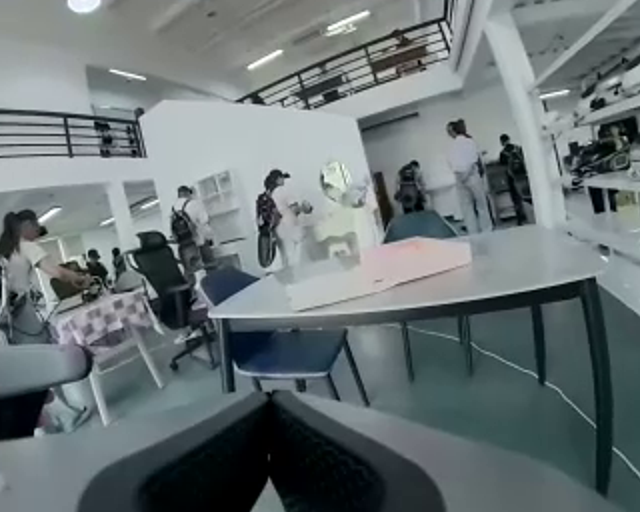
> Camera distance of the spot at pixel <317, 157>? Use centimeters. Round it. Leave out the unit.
411
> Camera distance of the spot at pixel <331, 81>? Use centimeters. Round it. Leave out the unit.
537
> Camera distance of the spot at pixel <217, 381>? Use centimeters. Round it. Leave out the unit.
192
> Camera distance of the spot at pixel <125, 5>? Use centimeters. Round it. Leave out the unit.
430
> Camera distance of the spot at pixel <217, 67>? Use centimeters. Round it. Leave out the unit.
697
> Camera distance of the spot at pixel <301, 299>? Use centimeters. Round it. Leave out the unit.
89
